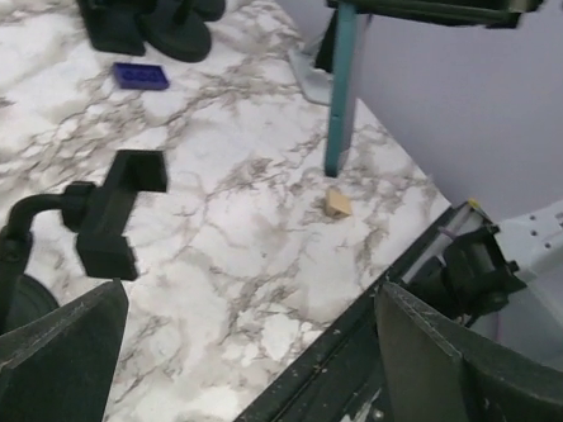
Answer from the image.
Query: How far off is the surface at (x=332, y=132) from whoever took this picture?
Result: 25.1 centimetres or so.
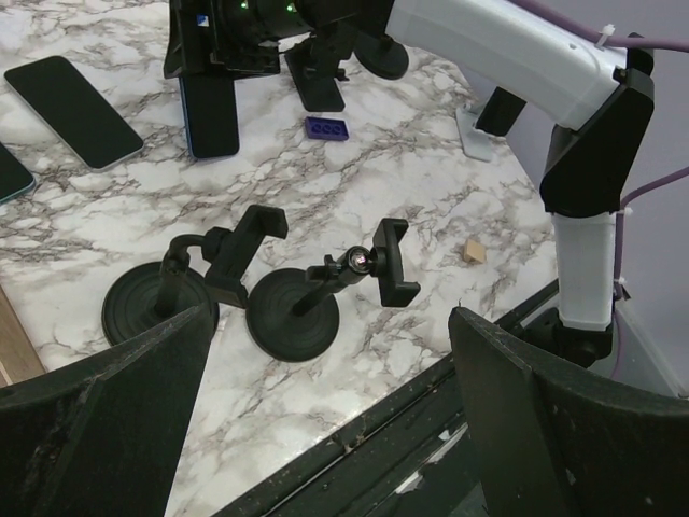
Query: How far off is the surface at (x=385, y=249) from whoever took this picture?
Result: 35.8 centimetres or so.
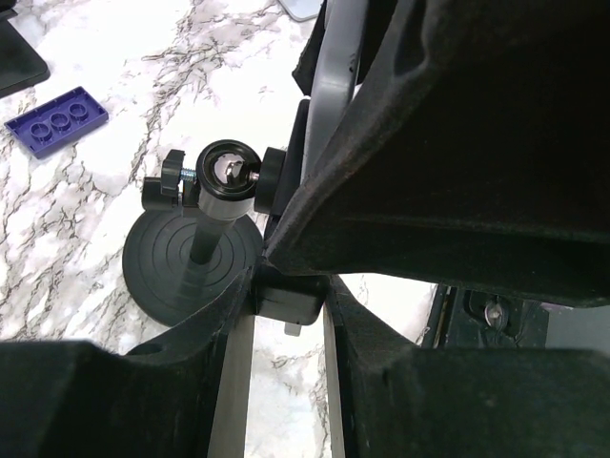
Query: How far off is the surface at (x=590, y=431) from whoever took this picture?
Result: 2.9 centimetres or so.
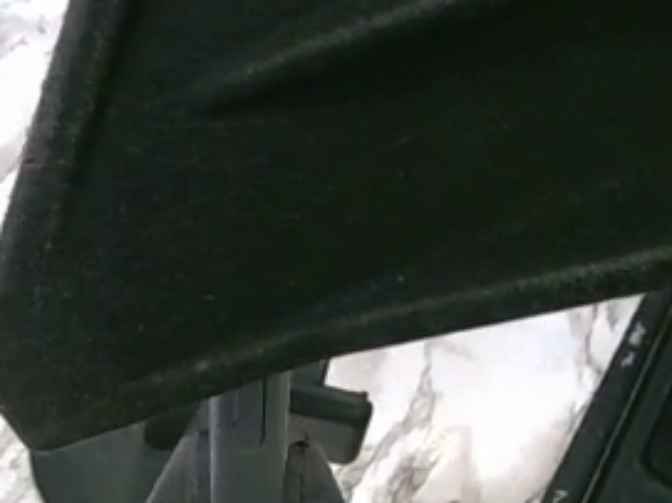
Query: How far off is the surface at (x=636, y=251) from whoever took this picture?
Result: 6.9 centimetres or so.
